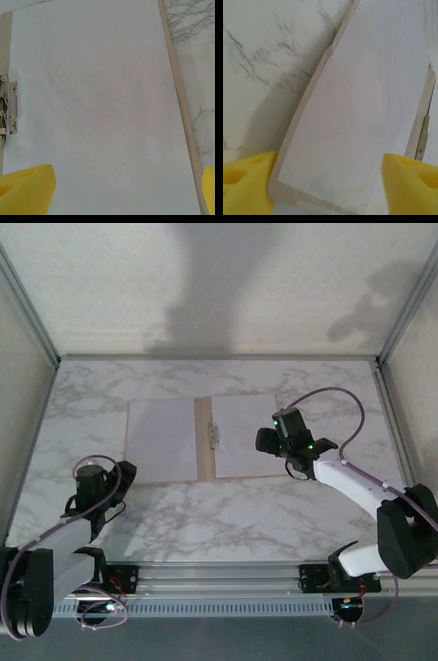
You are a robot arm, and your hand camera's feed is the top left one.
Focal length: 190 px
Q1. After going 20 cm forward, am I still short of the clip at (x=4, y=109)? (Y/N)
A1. N

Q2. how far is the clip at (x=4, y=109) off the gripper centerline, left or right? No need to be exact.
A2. 16 cm to the left to line up with the clip at (x=4, y=109).

